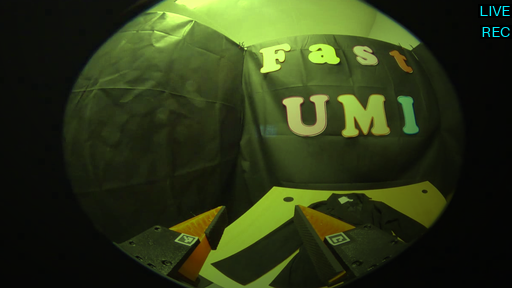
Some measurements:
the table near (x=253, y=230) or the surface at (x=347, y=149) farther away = The surface at (x=347, y=149).
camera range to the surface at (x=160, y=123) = 41.7 cm.
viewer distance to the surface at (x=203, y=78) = 63.5 cm.
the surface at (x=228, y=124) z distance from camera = 84.2 cm.
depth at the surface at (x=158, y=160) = 40.7 cm.
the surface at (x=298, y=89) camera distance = 81.2 cm.
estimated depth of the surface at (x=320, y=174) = 73.8 cm.
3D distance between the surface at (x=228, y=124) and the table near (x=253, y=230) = 69.1 cm.
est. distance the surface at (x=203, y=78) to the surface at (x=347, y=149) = 95.5 cm.
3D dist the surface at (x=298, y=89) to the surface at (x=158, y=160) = 91.4 cm.
